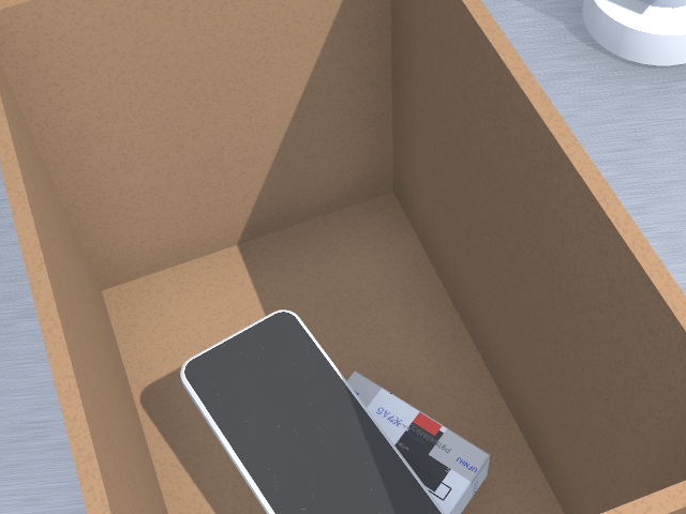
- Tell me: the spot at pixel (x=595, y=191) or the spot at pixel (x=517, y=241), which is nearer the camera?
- the spot at pixel (x=595, y=191)
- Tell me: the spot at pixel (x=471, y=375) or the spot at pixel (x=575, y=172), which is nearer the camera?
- the spot at pixel (x=575, y=172)
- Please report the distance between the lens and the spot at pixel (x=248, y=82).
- 52.6cm
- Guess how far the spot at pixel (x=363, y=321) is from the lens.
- 59.5cm
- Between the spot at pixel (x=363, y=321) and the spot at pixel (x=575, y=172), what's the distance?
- 23.9cm
